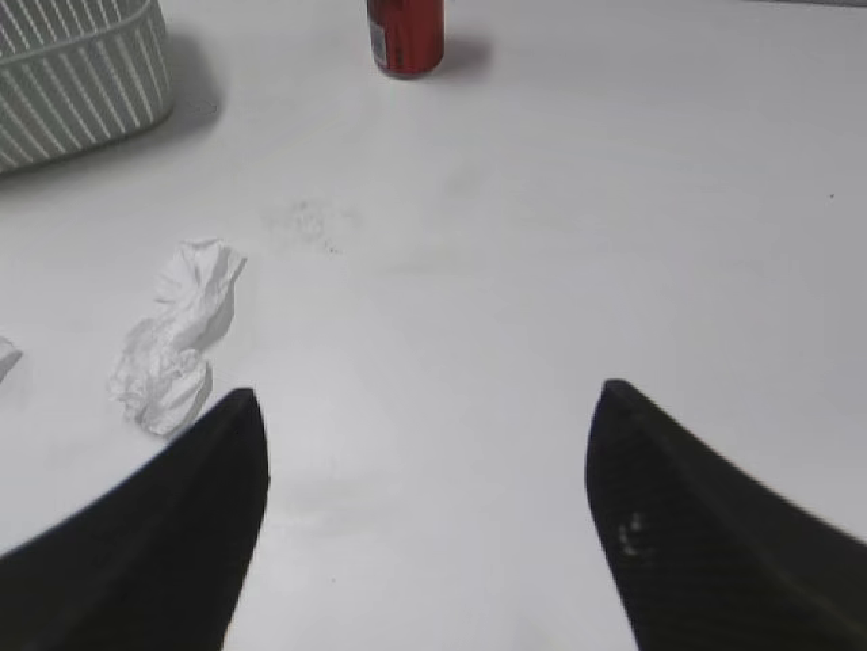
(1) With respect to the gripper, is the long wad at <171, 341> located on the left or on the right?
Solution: left
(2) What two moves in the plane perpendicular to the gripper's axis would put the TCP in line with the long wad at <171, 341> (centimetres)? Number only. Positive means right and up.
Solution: [-14.5, -10.7]
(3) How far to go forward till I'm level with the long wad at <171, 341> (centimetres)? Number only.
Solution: 24.5
